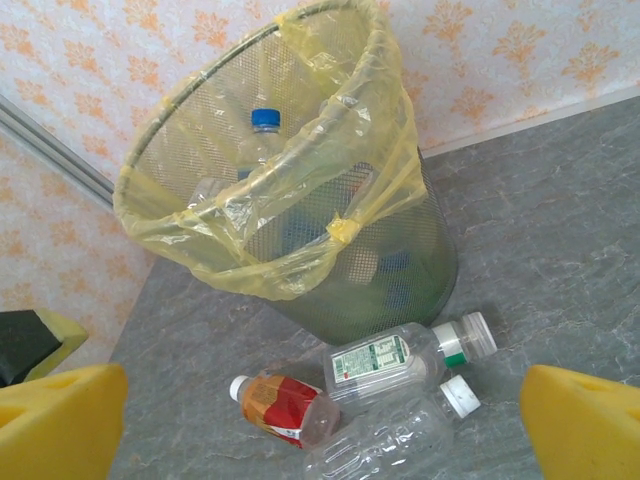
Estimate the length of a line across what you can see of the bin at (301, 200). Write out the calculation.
Real size ≈ 21.1 cm
Edges: (127, 232), (418, 149)
Size in the image = √((418 - 127)² + (232 - 149)²) = 303 px
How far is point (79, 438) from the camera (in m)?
0.08
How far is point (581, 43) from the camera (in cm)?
47.2
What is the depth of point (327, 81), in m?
0.41
